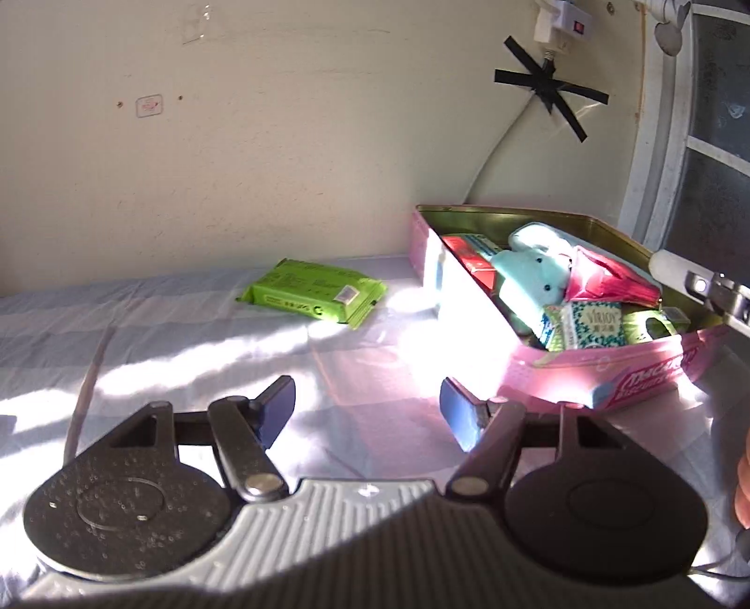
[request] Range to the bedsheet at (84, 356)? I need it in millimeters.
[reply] 255 millimeters
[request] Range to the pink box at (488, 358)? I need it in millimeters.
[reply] 218 millimeters
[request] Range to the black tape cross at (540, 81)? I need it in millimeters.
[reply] 367 millimeters
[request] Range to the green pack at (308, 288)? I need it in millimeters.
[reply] 330 millimeters
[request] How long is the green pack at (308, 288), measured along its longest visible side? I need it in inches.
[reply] 4.6 inches
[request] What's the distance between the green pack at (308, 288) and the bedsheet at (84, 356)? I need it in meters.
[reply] 0.240 meters
